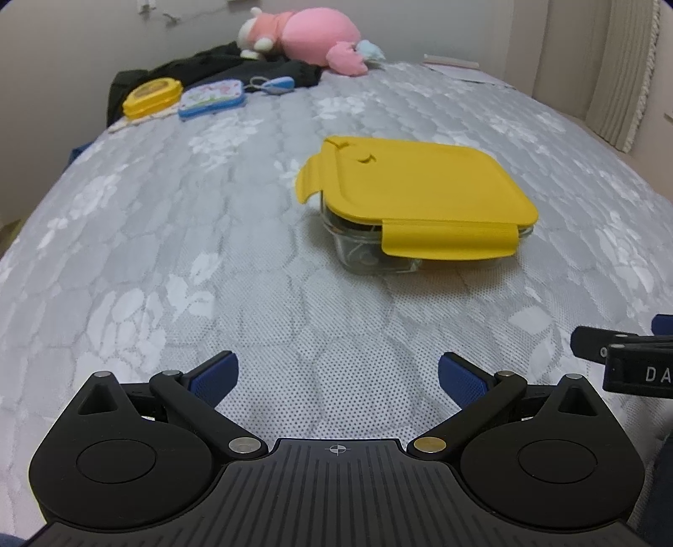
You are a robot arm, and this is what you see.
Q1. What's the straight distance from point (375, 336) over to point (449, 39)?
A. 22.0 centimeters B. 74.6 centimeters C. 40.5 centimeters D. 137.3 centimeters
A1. D.

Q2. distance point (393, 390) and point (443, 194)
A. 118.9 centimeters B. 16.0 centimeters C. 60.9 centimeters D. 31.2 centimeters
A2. B.

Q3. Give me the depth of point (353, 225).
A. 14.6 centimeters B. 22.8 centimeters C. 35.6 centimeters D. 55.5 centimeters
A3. B.

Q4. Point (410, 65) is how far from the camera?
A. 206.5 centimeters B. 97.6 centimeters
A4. B.

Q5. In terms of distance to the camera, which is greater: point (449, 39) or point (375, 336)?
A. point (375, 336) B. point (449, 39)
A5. B.

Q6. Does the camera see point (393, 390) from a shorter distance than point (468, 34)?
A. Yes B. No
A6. A.

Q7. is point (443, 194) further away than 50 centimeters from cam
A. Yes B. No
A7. B.

